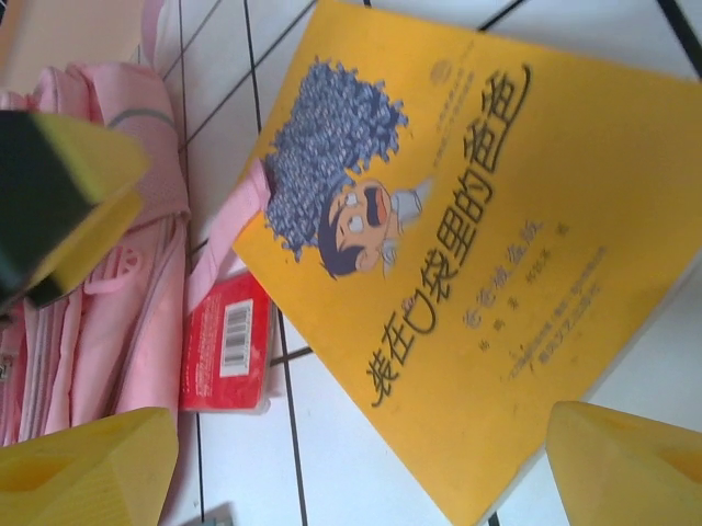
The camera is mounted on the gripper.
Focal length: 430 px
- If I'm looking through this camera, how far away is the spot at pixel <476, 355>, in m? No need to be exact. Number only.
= 0.14
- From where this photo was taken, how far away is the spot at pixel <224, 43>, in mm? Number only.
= 334
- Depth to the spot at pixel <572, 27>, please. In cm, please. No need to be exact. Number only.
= 15
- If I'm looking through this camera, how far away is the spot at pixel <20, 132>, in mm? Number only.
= 139
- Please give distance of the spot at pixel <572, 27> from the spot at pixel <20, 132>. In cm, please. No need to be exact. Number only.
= 19
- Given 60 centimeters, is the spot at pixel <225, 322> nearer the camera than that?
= Yes.
